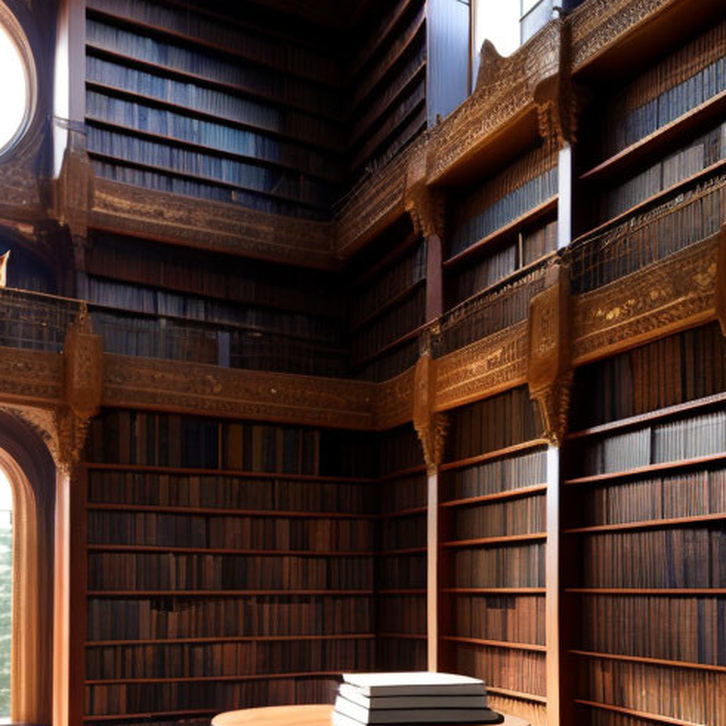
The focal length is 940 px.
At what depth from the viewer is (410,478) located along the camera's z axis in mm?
7280

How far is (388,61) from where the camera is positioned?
319 inches

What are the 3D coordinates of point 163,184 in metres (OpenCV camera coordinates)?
(-1.65, -1.47, 7.77)

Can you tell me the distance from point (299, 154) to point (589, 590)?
4.76 m

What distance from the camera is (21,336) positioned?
6603 millimetres

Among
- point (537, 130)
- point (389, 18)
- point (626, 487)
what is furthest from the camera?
point (389, 18)

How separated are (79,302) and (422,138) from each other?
281 centimetres

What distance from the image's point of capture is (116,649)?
6458 mm

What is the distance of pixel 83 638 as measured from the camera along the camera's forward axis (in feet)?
20.7

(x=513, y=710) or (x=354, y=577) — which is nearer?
(x=513, y=710)

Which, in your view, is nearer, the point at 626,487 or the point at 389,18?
the point at 626,487

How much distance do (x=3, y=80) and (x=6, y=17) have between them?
19.8 inches

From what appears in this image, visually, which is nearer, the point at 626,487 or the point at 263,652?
the point at 626,487

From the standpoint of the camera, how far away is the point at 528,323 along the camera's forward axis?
5766 mm

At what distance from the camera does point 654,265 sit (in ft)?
16.3

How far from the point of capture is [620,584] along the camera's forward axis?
5191 millimetres

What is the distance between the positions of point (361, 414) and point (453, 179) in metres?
1.95

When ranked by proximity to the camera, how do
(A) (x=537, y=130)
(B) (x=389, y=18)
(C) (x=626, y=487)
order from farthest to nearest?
1. (B) (x=389, y=18)
2. (A) (x=537, y=130)
3. (C) (x=626, y=487)

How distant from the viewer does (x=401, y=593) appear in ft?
23.5

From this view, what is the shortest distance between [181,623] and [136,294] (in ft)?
8.77

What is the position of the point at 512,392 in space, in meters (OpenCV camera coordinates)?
(0.97, 0.20, 6.21)

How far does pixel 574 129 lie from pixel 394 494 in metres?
3.11

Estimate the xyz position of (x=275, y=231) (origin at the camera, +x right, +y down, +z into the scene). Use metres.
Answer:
(-0.74, -1.10, 7.97)
